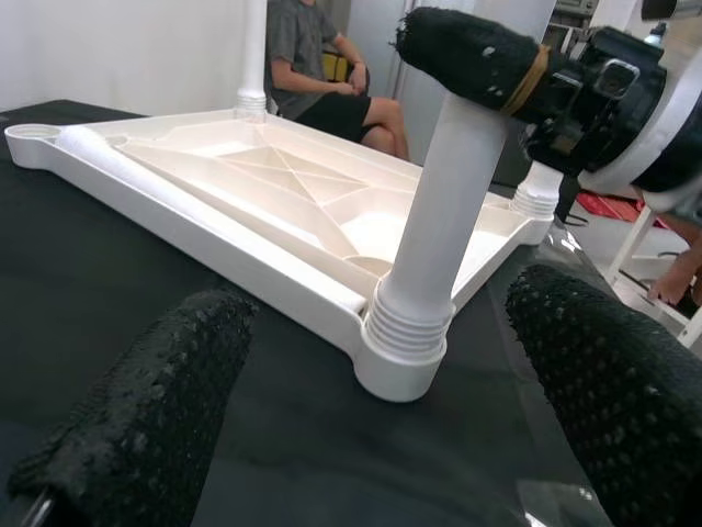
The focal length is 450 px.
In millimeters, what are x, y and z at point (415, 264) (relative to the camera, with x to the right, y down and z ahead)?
(34, 2, 251)

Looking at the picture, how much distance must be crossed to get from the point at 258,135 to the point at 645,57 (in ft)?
1.753

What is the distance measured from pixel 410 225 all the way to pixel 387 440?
0.122 m

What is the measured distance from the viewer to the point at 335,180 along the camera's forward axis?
535mm

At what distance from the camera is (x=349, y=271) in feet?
1.084

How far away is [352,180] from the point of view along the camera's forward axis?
1.791ft

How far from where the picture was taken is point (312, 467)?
0.752 ft

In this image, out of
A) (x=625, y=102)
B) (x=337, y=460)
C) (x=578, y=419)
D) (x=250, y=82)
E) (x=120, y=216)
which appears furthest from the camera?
(x=250, y=82)

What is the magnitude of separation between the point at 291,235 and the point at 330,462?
186 mm

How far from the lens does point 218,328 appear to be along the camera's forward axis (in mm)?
84

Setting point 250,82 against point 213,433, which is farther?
point 250,82

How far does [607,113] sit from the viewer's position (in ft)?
0.615

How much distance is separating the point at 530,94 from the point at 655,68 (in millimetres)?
51

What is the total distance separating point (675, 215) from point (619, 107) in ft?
0.207

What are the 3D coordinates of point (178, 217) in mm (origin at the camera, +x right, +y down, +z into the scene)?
(-147, -35, 372)

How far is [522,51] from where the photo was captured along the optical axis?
0.185 m

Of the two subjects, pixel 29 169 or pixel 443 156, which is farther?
pixel 29 169

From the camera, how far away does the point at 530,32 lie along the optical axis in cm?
20.3

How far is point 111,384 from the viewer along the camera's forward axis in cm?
6.2

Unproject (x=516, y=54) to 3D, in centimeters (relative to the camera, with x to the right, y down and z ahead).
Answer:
(6.7, -8.6, 18.5)

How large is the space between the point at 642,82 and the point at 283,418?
0.238m

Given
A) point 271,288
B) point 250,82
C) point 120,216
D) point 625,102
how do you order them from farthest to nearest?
point 250,82
point 120,216
point 271,288
point 625,102

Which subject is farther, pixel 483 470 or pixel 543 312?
pixel 483 470
